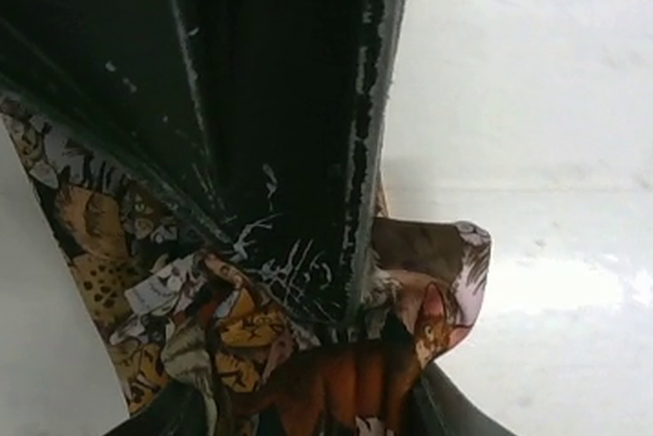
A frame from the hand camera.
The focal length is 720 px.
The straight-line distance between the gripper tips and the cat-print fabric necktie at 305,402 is 0.030 m.
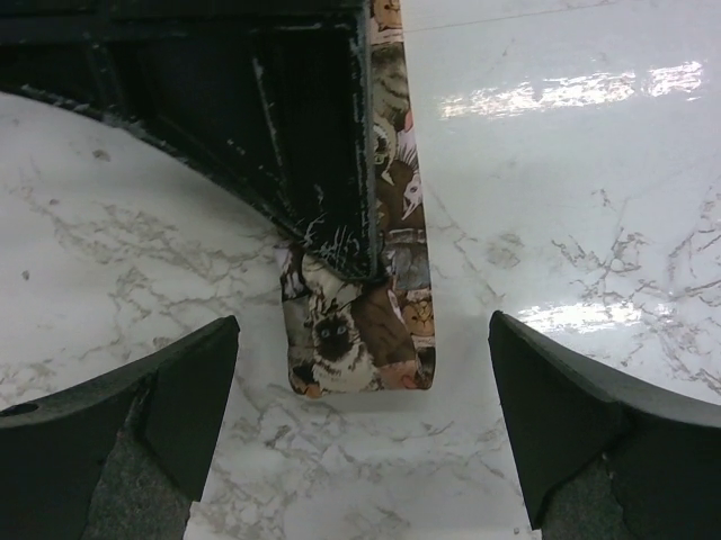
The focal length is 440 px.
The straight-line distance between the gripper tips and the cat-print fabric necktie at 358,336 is 0.015 m.
